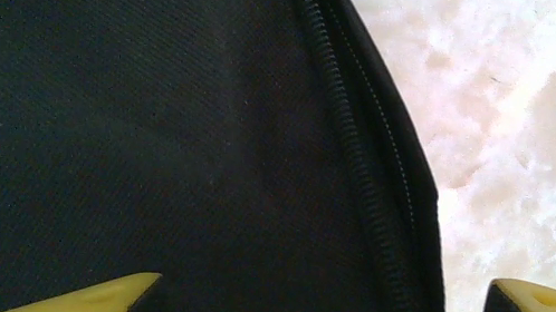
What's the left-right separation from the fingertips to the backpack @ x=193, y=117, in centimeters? 6 centimetres to the left.
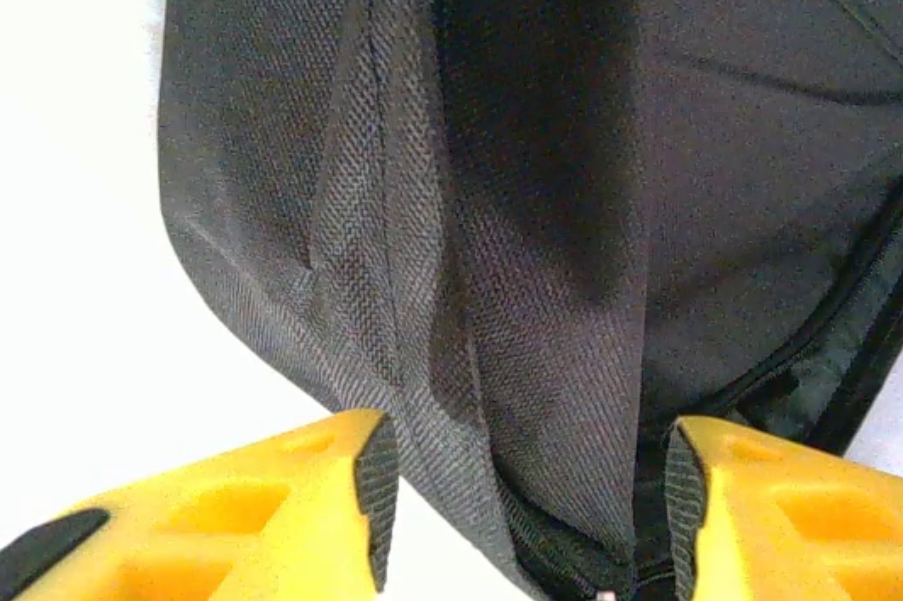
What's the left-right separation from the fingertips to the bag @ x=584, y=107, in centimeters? 1 centimetre to the right.
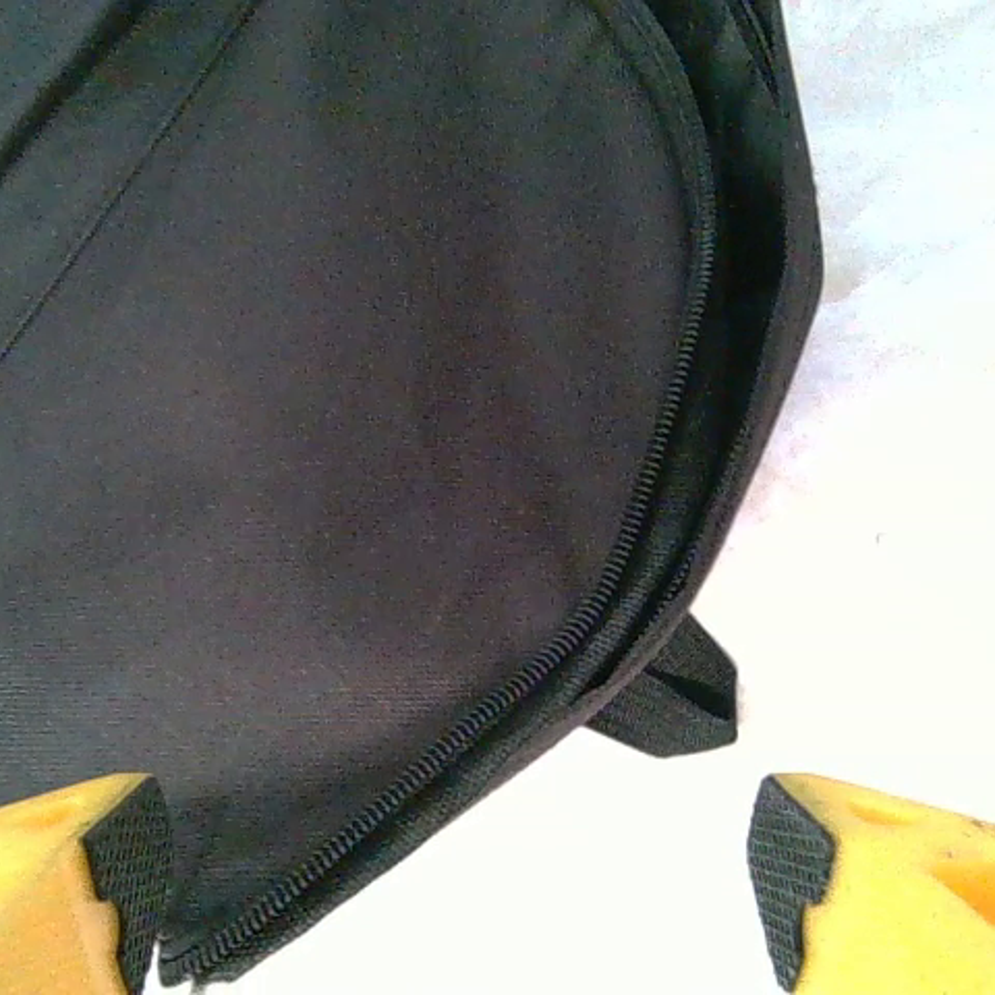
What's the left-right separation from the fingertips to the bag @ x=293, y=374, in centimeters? 4 centimetres to the left.
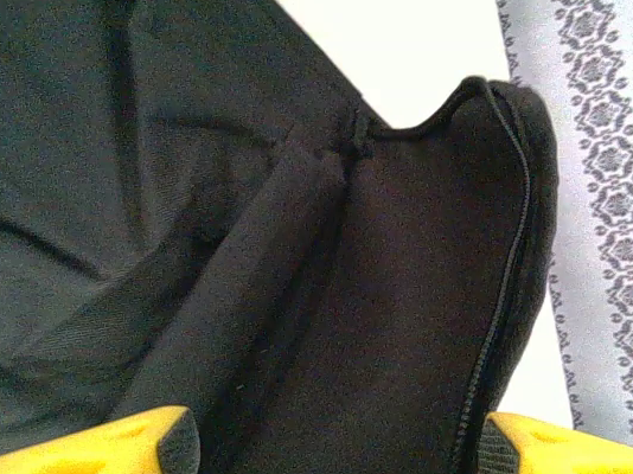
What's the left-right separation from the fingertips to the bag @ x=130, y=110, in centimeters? 11 centimetres to the left.
